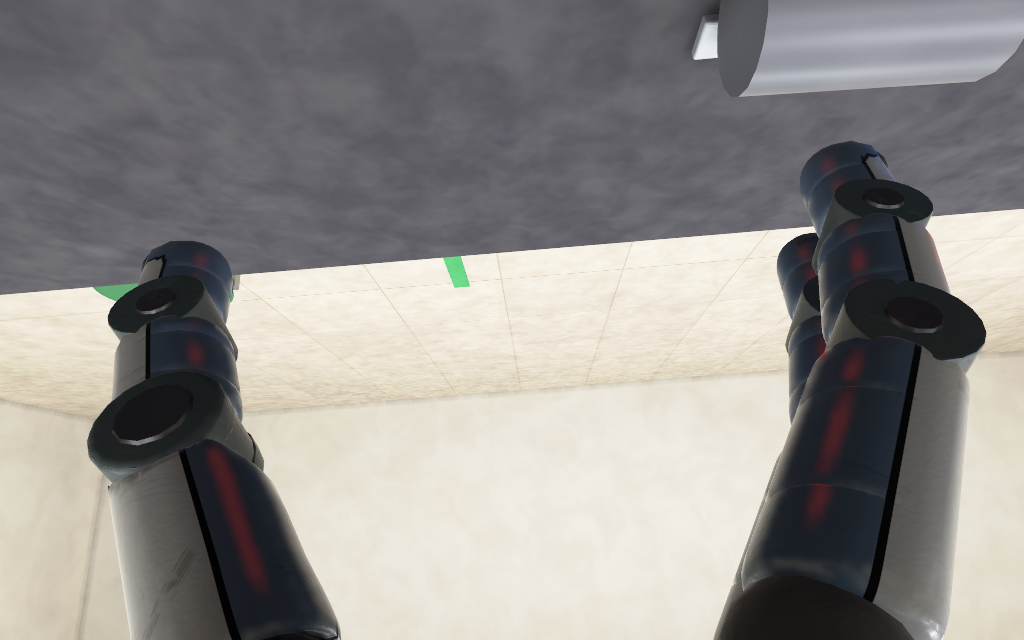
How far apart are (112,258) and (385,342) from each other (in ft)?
10.161

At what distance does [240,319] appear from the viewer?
3.154 meters

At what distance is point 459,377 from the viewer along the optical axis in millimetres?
4789

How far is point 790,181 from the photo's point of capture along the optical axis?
0.605 meters

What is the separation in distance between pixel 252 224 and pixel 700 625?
5.200m

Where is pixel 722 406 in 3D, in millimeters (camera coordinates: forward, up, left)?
(5294, -785, -1911)

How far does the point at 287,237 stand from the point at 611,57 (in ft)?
1.321

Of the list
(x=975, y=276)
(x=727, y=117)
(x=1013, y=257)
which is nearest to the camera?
(x=727, y=117)

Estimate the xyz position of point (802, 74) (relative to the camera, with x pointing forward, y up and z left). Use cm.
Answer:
(32.9, 13.9, -16.4)

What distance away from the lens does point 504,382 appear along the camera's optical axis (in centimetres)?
508.4

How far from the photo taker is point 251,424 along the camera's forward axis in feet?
17.891

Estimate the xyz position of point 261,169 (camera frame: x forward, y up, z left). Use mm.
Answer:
(522, 135, 224)

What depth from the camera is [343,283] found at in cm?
278.8

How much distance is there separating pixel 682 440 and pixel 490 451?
1724 millimetres

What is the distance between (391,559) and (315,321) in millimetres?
2701

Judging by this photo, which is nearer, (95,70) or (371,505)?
(95,70)

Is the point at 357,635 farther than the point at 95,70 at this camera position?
Yes

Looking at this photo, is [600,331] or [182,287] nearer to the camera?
[182,287]

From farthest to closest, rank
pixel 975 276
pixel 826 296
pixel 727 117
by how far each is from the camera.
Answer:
1. pixel 975 276
2. pixel 727 117
3. pixel 826 296

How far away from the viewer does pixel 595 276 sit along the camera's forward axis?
9.593 ft

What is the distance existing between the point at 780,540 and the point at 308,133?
498mm

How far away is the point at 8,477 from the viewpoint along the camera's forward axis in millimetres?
4418

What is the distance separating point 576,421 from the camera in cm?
531.5
